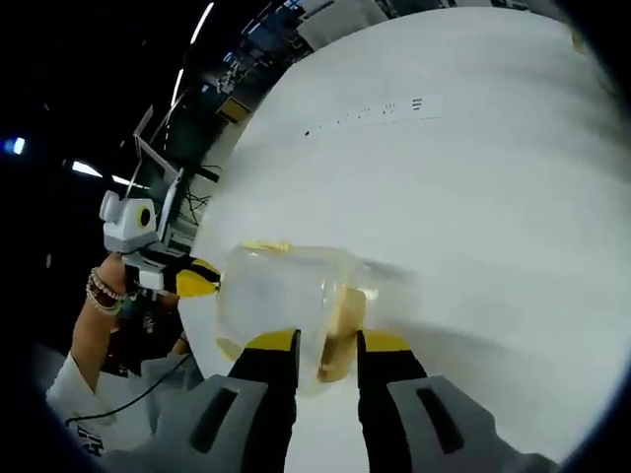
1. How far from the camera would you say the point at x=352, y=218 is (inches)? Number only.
9.2
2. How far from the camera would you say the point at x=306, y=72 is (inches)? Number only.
22.5
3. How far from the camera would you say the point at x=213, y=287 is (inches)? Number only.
8.2
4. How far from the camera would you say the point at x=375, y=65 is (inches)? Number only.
12.4
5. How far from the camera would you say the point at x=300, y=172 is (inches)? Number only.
13.2
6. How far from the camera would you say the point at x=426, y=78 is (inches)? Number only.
8.6
